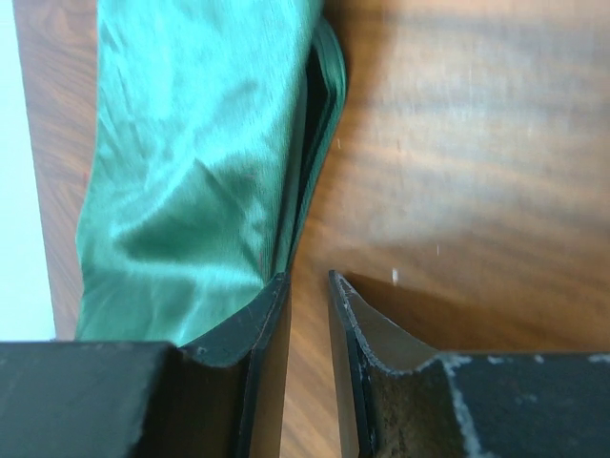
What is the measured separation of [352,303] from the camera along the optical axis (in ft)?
0.35

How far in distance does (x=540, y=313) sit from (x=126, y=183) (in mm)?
271

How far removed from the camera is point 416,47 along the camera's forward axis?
113 mm

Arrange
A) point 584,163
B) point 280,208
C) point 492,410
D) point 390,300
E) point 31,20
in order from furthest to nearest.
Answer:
point 31,20
point 280,208
point 390,300
point 584,163
point 492,410

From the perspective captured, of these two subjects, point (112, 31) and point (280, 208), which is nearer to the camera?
point (280, 208)

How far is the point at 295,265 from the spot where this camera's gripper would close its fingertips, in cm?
2.1

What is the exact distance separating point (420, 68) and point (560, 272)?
0.230ft

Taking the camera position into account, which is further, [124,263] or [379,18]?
[124,263]

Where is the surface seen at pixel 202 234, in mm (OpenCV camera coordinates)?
(-58, 0, 198)

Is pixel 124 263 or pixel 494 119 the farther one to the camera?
pixel 124 263

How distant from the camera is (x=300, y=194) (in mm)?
158

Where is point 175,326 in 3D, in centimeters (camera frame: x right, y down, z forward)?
(-8.4, 5.6, 22.9)

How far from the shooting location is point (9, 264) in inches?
22.90

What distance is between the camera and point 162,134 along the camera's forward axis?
0.757ft

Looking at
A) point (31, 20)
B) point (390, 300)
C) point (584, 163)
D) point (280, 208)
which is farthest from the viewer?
point (31, 20)

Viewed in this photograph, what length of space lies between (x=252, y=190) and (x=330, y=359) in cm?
8.2

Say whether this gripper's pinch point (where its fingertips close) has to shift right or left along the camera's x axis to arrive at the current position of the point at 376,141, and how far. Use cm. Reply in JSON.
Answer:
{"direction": "right", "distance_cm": 2.3}

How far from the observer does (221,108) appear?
0.583ft

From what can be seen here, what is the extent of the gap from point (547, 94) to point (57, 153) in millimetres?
489

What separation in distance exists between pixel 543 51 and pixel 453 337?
0.09m

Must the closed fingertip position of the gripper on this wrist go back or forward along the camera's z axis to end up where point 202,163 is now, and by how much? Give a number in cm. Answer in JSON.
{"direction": "forward", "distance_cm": 3.6}

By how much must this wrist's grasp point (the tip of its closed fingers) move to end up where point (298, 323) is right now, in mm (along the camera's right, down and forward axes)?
(-5, 24, 26)

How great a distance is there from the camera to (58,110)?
393mm

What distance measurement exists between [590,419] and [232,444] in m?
0.04

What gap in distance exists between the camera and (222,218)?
7.22 inches

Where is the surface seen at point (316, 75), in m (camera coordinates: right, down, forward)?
(0.002, -0.059, 0.139)

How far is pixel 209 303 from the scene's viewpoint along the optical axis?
0.20 metres
